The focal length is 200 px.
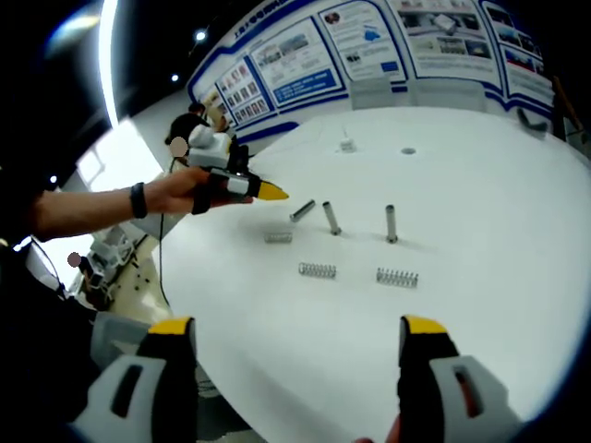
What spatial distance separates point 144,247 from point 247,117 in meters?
3.157

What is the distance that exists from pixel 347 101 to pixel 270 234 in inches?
88.04

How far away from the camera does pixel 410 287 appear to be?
0.624 ft

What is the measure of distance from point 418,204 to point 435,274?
0.439ft

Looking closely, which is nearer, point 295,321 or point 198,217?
point 295,321

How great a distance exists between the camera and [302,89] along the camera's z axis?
204.1 centimetres

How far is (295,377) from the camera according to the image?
16.5 centimetres

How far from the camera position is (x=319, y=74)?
1.752 m

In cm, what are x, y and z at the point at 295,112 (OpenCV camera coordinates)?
(-3.8, -165.4, 239.5)

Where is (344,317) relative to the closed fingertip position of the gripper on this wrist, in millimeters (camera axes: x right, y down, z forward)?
(48, 39, 73)

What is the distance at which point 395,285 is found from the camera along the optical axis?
0.201 metres

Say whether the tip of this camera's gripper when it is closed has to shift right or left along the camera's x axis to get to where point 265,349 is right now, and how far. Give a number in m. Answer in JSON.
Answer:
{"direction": "left", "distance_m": 0.044}

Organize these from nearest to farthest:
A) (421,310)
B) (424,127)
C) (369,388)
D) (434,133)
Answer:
(369,388), (421,310), (434,133), (424,127)

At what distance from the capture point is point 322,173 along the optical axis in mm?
466

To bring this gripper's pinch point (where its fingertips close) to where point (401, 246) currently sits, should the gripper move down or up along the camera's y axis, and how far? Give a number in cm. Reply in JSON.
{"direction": "up", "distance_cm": 3.7}

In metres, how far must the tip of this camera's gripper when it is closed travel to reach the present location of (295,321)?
0.106

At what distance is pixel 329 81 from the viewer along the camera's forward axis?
177.8 centimetres

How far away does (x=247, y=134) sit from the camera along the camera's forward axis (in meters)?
3.306

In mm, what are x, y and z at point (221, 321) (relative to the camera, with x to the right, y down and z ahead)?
(-118, 142, 256)

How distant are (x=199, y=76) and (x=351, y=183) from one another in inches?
169.20

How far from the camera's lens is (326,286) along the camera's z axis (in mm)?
240

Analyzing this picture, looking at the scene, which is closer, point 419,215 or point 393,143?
point 419,215

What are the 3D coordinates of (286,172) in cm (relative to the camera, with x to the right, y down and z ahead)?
(-3.5, -16.9, 56.0)

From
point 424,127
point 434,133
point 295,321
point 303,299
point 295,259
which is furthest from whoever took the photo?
point 424,127

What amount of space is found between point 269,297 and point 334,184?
273mm

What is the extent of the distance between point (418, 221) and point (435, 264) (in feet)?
0.263

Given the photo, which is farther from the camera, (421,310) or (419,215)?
(419,215)
